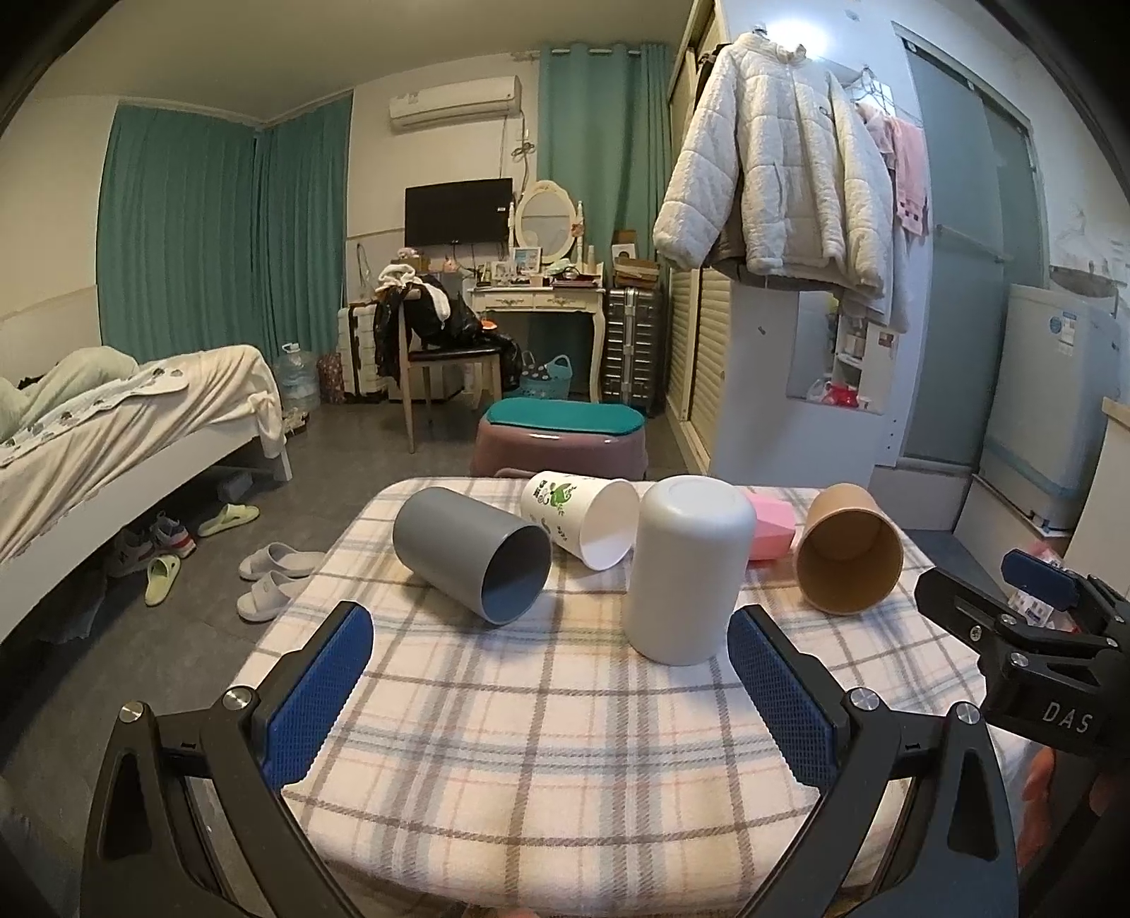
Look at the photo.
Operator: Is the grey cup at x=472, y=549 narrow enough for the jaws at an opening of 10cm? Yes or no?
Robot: Yes.
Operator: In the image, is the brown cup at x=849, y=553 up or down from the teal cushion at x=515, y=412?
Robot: down
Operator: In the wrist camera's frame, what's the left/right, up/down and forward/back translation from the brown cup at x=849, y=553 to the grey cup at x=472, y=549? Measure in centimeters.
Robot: left by 31.0, up by 2.2, back by 5.6
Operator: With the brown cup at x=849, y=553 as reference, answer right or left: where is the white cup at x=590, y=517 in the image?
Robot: left
